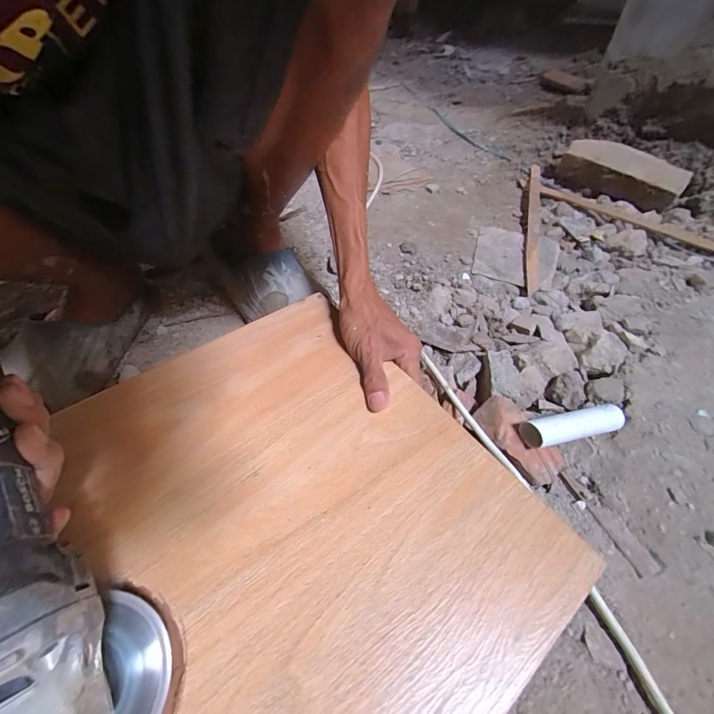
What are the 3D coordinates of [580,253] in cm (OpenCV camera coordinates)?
(43.6, -20.1, 67.8)

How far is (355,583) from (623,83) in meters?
1.129

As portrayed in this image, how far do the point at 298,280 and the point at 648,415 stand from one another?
1.581 feet

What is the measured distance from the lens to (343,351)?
39.4 centimetres

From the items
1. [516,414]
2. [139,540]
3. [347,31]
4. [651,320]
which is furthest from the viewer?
[651,320]

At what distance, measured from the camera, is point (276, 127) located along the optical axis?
0.275m

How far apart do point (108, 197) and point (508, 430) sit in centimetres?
47.2

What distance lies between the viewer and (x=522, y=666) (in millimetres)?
229

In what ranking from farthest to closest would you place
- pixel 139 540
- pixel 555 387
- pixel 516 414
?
pixel 555 387 → pixel 516 414 → pixel 139 540

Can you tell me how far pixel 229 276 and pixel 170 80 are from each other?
33.4 centimetres

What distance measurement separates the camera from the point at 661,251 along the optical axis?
0.633 m

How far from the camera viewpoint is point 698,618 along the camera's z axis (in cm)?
30.6

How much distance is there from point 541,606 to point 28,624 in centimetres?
29.6

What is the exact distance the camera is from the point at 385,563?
0.860ft

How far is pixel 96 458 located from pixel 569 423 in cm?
47.1

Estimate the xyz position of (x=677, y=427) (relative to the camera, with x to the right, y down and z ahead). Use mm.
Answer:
(374, 83, 406)

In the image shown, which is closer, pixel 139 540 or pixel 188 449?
pixel 139 540

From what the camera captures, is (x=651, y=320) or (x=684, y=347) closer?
(x=684, y=347)

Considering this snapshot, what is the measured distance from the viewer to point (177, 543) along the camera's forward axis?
265mm

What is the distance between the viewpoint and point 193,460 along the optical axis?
305 mm

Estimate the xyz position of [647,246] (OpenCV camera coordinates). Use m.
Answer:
(0.539, -0.205, 0.646)

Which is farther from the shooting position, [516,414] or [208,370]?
[516,414]

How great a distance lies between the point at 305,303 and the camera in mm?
443
